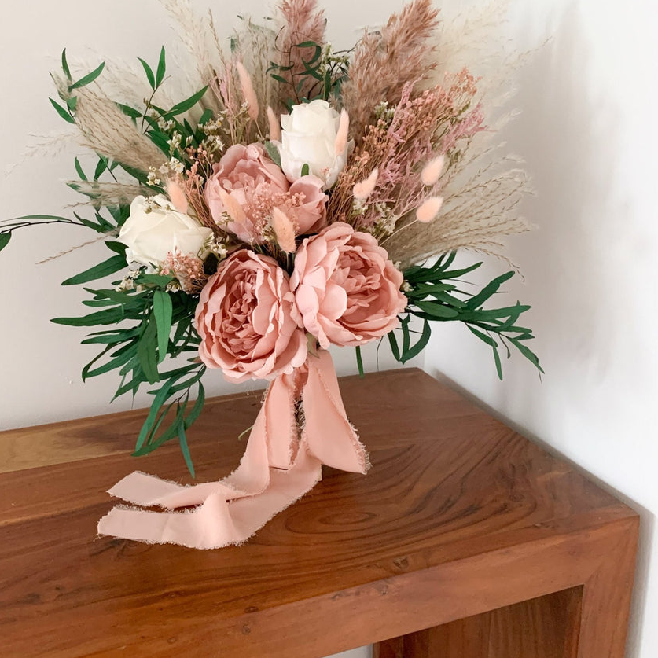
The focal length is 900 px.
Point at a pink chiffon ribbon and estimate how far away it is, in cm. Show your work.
Pixel: (256, 473)
Edges: (105, 534), (343, 409)
Apparent size = sqrt((343 - 105)^2 + (534 - 409)^2) = 269 px
True size: about 24.0 cm
Depth = focal length * true size / apparent size = 900 * 24.0 / 269 = 80.3 cm
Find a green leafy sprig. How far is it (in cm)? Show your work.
Pixel: (461, 308)
Edges: (406, 295), (532, 335)
Apparent size = sqrt((532 - 406)^2 + (335 - 295)^2) = 132 px
True size: about 11.8 cm
Depth = focal length * true size / apparent size = 900 * 11.8 / 132 = 80.5 cm
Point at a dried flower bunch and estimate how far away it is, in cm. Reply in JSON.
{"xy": [281, 200], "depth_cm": 71.1}
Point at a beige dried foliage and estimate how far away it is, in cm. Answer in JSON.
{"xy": [192, 38], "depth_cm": 78.4}
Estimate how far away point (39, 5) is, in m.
0.90
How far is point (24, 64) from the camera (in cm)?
90.1
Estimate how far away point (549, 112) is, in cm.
87.3
